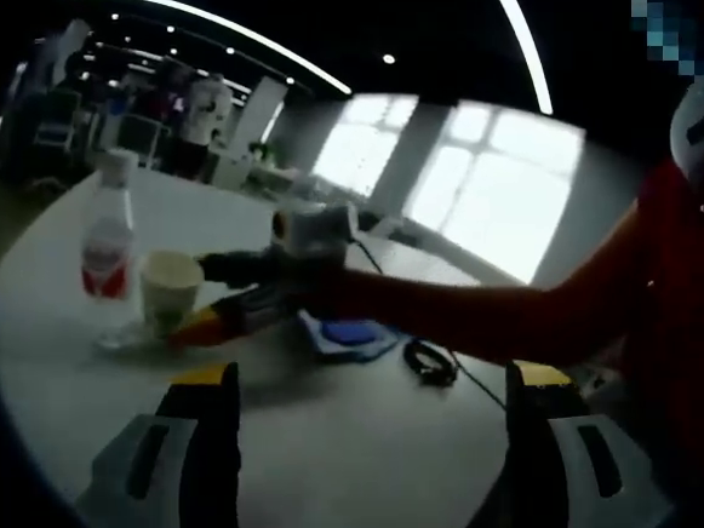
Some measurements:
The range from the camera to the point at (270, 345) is 29.9 cm.
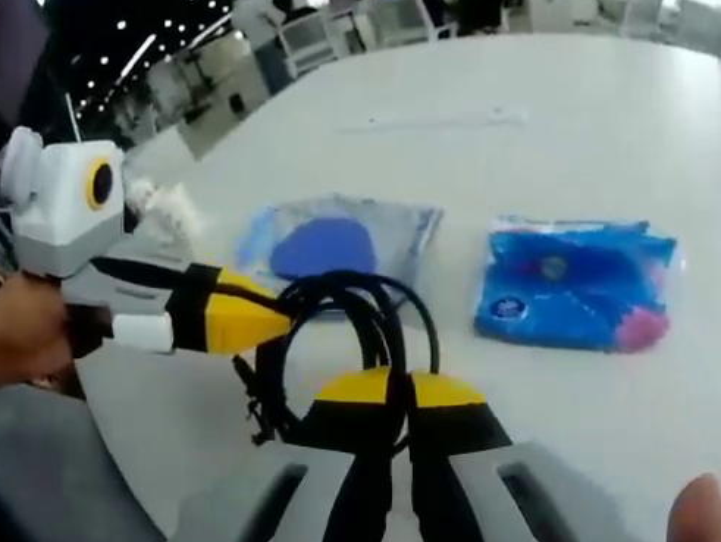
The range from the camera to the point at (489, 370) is 17.1 cm.
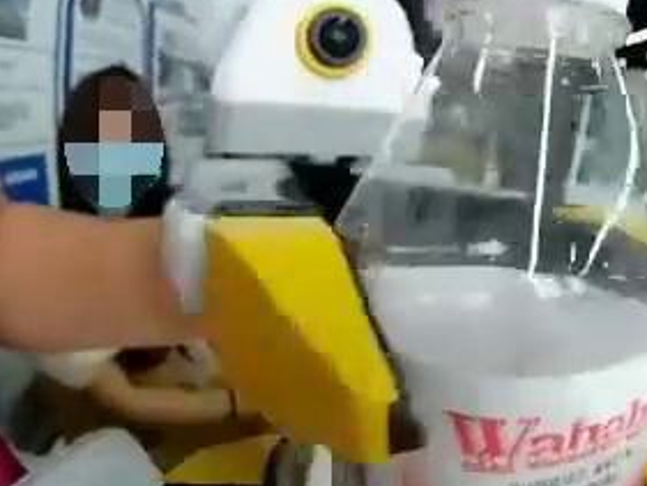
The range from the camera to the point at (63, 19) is 161.2 cm.
